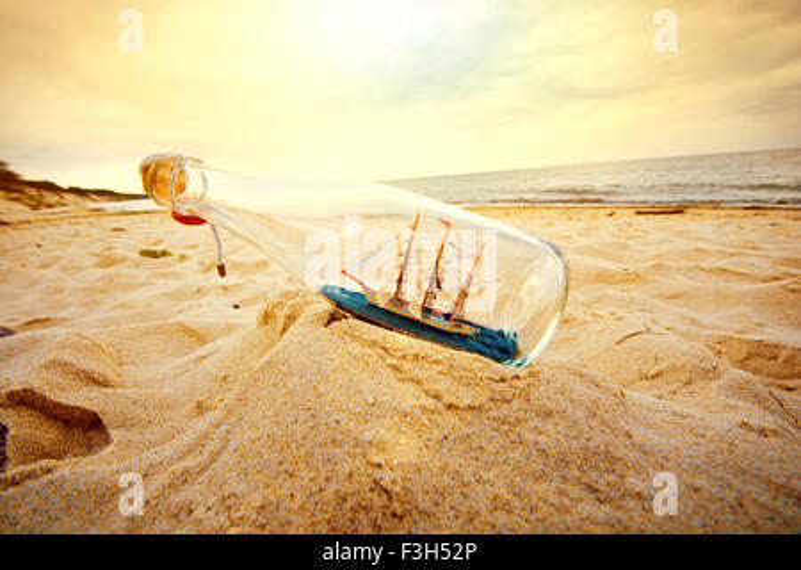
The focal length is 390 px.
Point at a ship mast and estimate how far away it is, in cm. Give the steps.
Location: (436, 268)
Opposite edges: (426, 310), (447, 221)
Apparent size = sqrt((447 - 426)^2 + (310 - 221)^2) = 91 px
Actual size ≈ 4.1 cm
Distance from the camera = focal length * actual size / apparent size = 390 * 4.1 / 91 = 17.6 cm
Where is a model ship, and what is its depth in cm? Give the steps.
Location: (424, 303)
Opposite edges: (342, 269), (517, 341)
Apparent size = sqrt((517 - 342)^2 + (341 - 269)^2) = 189 px
Actual size ≈ 8.2 cm
Distance from the camera = focal length * actual size / apparent size = 390 * 8.2 / 189 = 16.9 cm
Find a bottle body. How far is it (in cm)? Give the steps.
Location: (387, 255)
Opposite edges: (141, 170), (561, 312)
Apparent size = sqrt((561 - 141)^2 + (312 - 170)^2) = 443 px
Actual size ≈ 20.0 cm
Distance from the camera = focal length * actual size / apparent size = 390 * 20.0 / 443 = 17.6 cm
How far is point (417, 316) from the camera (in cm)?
17.2
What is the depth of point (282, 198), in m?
0.19
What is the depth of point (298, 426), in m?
0.13
